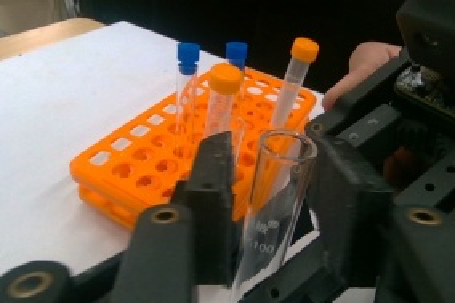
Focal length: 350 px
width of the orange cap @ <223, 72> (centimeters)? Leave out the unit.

2.0

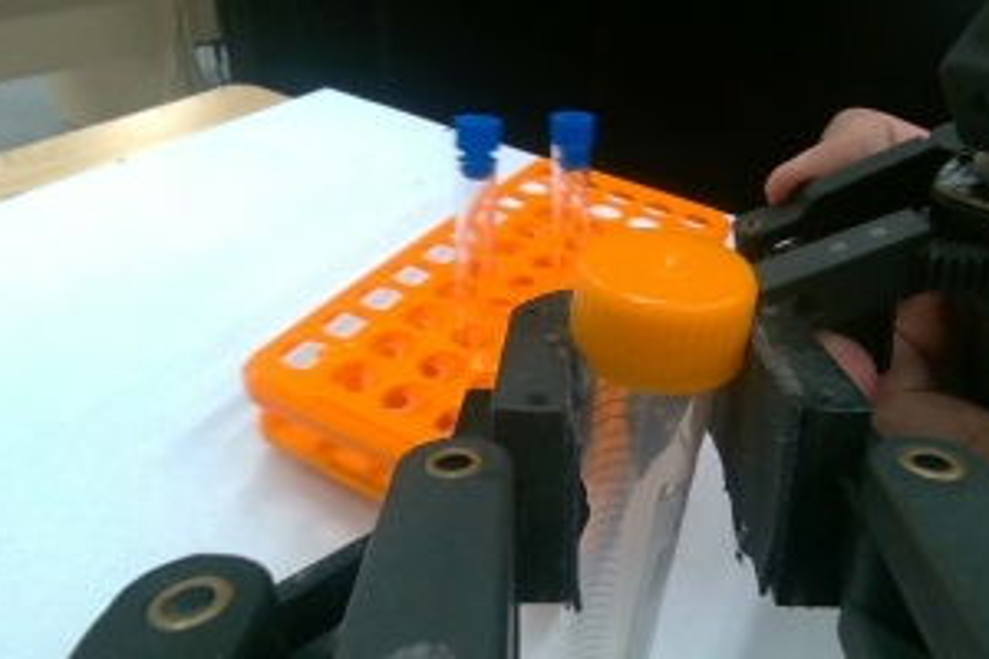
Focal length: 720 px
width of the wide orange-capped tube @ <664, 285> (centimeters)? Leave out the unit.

2.2

